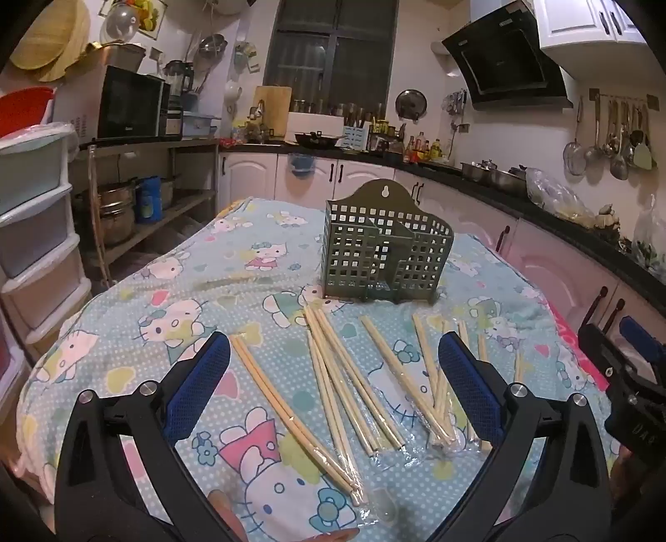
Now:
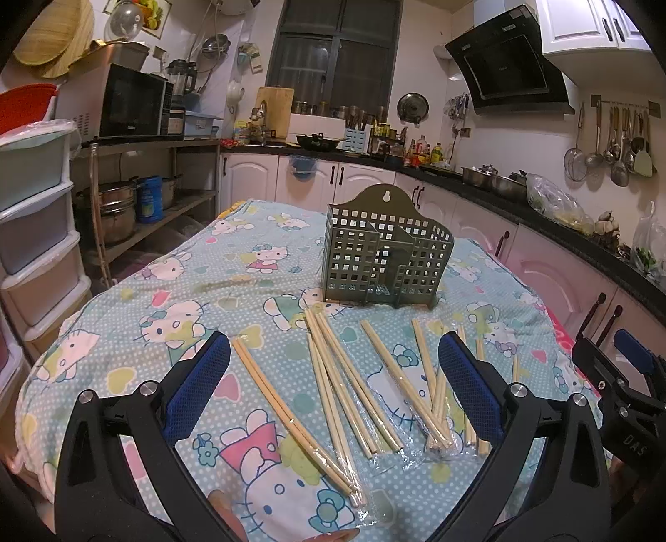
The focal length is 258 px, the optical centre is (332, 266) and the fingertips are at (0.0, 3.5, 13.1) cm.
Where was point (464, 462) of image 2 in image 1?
[467, 459]
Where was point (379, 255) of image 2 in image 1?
[378, 250]
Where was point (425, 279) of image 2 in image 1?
[425, 274]
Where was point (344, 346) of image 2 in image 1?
[344, 342]
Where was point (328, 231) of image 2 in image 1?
[326, 227]
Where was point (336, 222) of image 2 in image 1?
[335, 218]
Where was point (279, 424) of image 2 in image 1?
[278, 422]
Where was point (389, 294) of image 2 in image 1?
[389, 290]
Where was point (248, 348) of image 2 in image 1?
[247, 346]
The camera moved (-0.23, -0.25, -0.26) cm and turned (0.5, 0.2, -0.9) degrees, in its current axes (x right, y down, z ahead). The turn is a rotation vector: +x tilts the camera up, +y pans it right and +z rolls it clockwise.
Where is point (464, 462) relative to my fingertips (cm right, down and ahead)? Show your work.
Same point in image 1: (467, 459)
Lens distortion: too large to triangulate
Estimated depth: about 15.0 cm
Right of the camera: about 11.3 cm
Down from the camera: about 16.9 cm
Offset = (right, down, depth) - fingertips = (11.3, 16.9, 15.0) - (0.0, 3.5, 13.1) = (11.3, 13.4, 1.9) cm
Would the fingertips close on that exact spot? no
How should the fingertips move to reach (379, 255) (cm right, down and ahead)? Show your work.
Same point in image 1: (378, 250)
Lens distortion: small
Corrected for the turn = (378, 250) rotated by (-0.5, -0.2, 0.9) degrees = (377, 253)
Parallax in x = 377 - 379 = -2 px, too small to triangulate
Estimated depth: about 34.1 cm
Right of the camera = (x - centre x) * depth / focal length = (379 - 332) * 34.1 / 258 = 6.2 cm
Down from the camera = (y - centre y) * depth / focal length = (255 - 266) * 34.1 / 258 = -1.5 cm
Offset = (right, down, depth) - fingertips = (6.2, -1.5, 34.1) - (0.0, 3.5, 13.1) = (6.2, -5.0, 21.0) cm
Would the fingertips close on that exact spot? no
